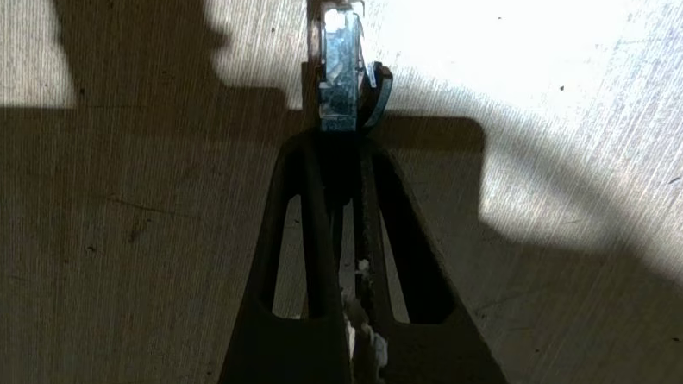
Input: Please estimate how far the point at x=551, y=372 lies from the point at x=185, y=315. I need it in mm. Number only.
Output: 102
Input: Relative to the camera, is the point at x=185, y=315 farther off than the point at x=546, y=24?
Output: yes
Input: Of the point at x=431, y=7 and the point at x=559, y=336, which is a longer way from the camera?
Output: point at x=559, y=336
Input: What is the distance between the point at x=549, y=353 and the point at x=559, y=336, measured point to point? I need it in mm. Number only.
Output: 6
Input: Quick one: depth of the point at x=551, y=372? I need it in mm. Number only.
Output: 162
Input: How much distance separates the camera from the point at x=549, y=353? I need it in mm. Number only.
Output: 159
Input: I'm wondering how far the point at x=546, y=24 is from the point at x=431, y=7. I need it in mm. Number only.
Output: 23
